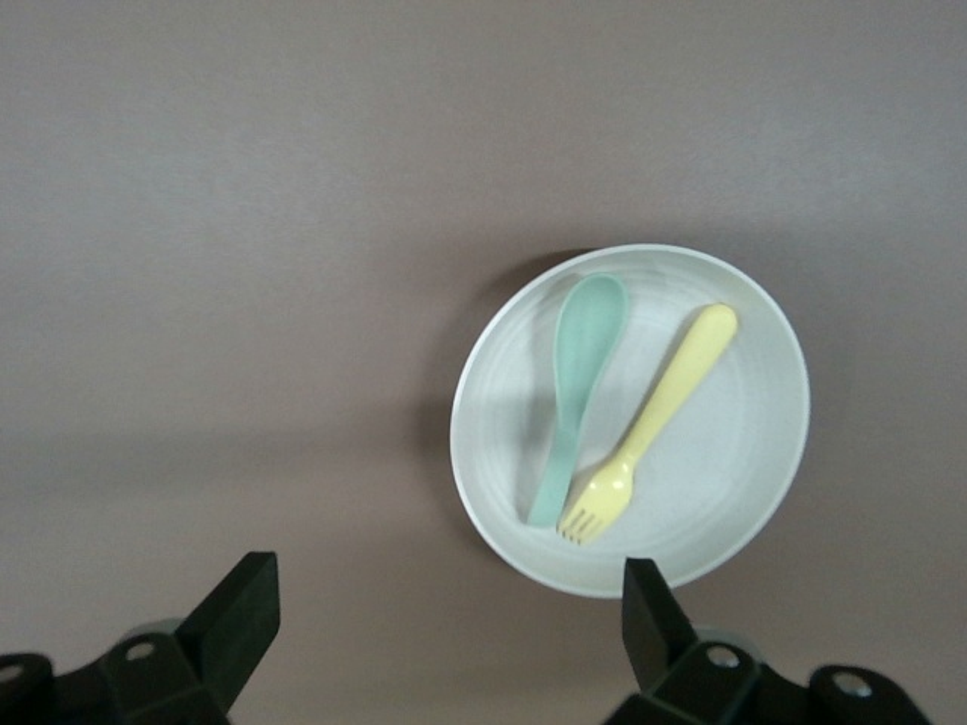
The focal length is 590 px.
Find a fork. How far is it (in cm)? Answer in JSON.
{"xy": [602, 502], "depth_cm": 33.5}
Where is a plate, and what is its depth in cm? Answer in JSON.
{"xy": [713, 476], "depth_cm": 35.1}
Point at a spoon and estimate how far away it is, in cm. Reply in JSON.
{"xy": [593, 316], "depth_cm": 30.4}
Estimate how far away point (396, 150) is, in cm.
29.1
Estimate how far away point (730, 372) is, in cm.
33.6
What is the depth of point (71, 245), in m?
0.28
